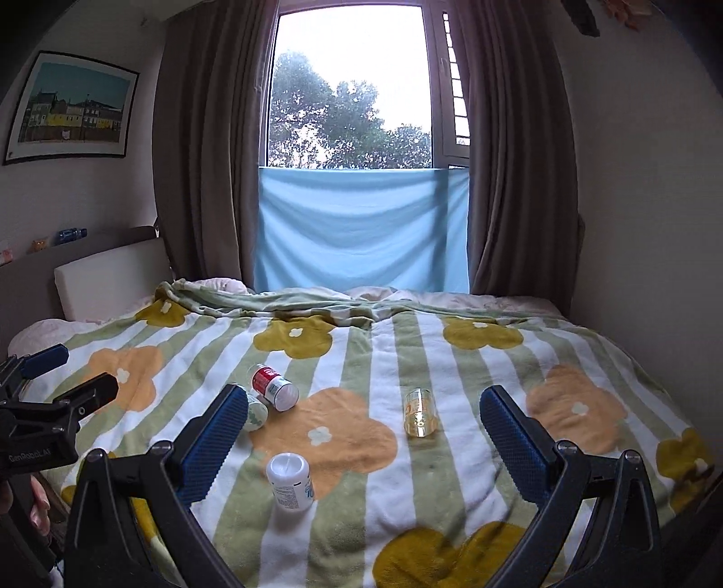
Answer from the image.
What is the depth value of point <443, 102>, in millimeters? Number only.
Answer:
1059
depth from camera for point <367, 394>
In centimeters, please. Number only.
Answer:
58
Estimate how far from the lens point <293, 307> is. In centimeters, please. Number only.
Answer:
92
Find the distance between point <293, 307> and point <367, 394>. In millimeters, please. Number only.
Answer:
459
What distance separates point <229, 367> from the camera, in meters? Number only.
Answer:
0.65
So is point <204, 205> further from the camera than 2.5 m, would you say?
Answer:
No.
